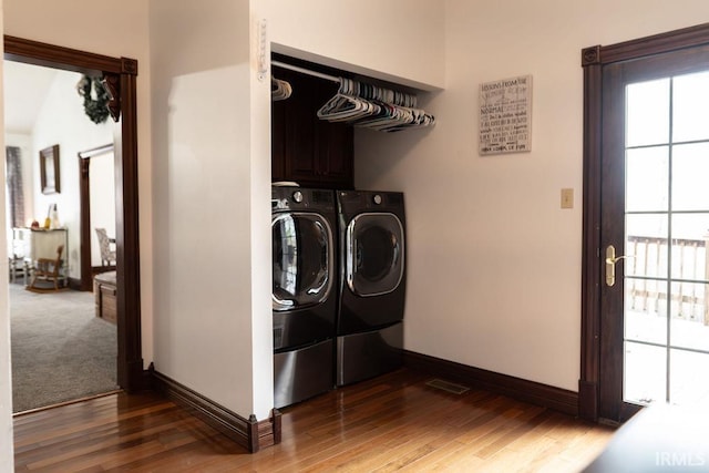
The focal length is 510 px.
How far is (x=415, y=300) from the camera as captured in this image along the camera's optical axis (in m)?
3.66

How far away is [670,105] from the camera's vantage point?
100 inches

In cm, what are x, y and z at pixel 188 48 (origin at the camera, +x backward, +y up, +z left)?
(-289, 108, 95)

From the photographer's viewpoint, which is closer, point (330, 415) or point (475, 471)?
point (475, 471)

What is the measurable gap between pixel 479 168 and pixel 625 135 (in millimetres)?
863

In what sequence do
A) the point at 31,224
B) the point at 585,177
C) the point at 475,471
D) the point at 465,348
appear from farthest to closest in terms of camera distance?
the point at 31,224 → the point at 465,348 → the point at 585,177 → the point at 475,471

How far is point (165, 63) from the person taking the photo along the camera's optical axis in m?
3.12

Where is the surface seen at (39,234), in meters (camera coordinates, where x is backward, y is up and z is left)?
(-8.00, 0.04, 4.98)

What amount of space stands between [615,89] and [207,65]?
7.17 feet

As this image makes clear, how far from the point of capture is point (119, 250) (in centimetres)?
330

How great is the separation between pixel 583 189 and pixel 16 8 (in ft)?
10.7

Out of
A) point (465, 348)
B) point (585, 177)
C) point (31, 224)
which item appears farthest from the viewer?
point (31, 224)

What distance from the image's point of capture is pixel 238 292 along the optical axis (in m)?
2.55

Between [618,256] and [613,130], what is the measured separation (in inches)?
26.6

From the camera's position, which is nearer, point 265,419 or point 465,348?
point 265,419

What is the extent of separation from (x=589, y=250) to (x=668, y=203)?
17.4 inches

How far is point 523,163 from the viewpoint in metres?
3.05

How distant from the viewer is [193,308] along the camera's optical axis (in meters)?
2.92

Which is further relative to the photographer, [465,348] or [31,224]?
[31,224]

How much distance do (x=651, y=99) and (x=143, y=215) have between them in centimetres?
303

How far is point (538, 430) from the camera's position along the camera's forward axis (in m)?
2.67

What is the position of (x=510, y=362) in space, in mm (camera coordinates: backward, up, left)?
(-3135, -782, -964)

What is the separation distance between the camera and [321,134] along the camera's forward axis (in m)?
3.68
